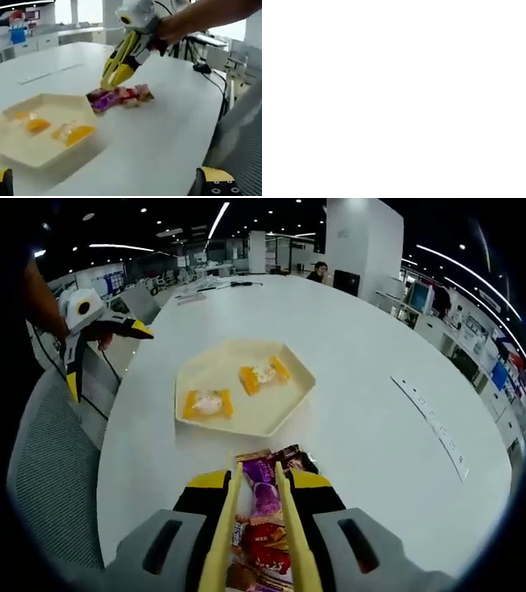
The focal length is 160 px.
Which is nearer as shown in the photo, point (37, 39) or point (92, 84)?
point (92, 84)

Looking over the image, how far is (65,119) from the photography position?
0.980 ft

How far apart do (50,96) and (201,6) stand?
412mm

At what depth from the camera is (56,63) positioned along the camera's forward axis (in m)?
0.68

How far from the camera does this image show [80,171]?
19.9cm

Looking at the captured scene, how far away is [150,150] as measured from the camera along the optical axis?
0.25m

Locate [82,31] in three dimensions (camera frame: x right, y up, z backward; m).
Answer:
(-0.961, 1.425, -2.949)

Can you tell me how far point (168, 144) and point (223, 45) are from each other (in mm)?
916

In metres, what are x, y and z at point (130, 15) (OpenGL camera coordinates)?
(0.005, 0.165, -0.282)

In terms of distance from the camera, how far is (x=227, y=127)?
0.32 metres

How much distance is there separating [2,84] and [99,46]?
79.0 cm

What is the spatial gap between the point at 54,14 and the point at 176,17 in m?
6.74

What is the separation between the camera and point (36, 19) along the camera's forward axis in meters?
4.09

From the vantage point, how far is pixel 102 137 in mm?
270

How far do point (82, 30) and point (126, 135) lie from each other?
10.955ft

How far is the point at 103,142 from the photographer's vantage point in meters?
0.26

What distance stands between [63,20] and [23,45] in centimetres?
424.3

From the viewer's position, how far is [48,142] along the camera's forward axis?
0.23 m

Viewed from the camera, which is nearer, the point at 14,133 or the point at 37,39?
the point at 14,133

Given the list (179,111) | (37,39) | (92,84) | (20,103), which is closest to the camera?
(20,103)

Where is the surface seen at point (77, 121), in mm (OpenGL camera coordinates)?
(-106, -47, -297)

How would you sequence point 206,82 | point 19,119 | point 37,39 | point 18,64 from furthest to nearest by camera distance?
1. point 37,39
2. point 18,64
3. point 206,82
4. point 19,119

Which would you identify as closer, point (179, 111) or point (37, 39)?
point (179, 111)
